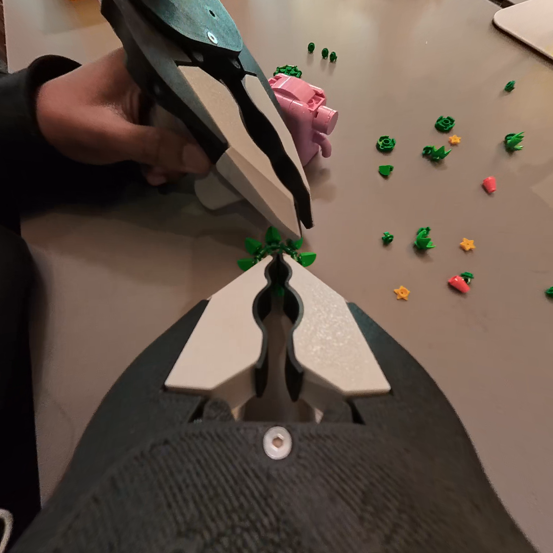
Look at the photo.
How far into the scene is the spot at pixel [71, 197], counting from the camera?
0.207 m from the camera.
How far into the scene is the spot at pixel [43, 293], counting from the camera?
0.174 m from the camera.
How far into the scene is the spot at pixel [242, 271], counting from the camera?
0.176 m from the camera.
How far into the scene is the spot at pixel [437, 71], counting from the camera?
0.257 m from the camera.
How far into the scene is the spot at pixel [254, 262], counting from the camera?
0.155 m from the camera.
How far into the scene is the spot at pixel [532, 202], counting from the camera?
0.189 m from the camera.
